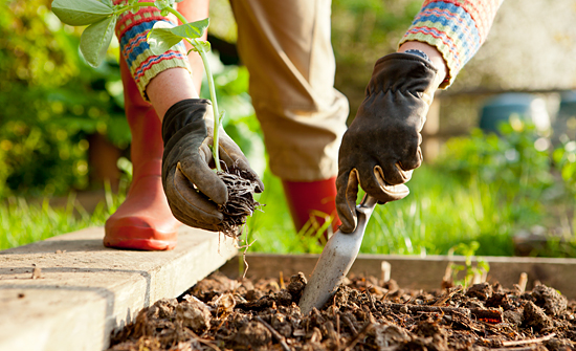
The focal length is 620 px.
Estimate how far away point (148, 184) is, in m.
0.97
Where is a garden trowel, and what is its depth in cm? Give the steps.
Pixel: (335, 261)
Edges: (303, 314), (374, 198)
Span in the image = sqrt((374 - 303)**2 + (314 - 198)**2) = 136 px
Physical span ~ 17.1 cm
Depth = focal length * physical span / span in the image = 620 * 17.1 / 136 = 78.0 cm
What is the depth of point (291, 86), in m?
1.15
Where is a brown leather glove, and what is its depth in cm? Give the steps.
Pixel: (384, 134)
Edges: (347, 231), (414, 55)
Span in the image = sqrt((414 - 347)**2 + (231 - 55)**2) = 188 px
Physical span ~ 22.2 cm
Depth = focal length * physical span / span in the image = 620 * 22.2 / 188 = 73.2 cm
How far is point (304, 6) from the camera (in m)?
1.12
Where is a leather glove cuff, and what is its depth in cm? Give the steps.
Pixel: (403, 77)
Edges: (372, 74), (437, 79)
Span in the image = sqrt((437 - 372)**2 + (79 - 74)**2) = 65 px
Physical span ~ 7.7 cm
Depth = focal length * physical span / span in the image = 620 * 7.7 / 65 = 73.4 cm
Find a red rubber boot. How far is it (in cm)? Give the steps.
Pixel: (146, 182)
Edges: (123, 59), (146, 249)
Span in the image = sqrt((146 - 123)**2 + (249 - 59)**2) = 191 px
Physical span ~ 29.4 cm
Depth = focal length * physical span / span in the image = 620 * 29.4 / 191 = 95.4 cm
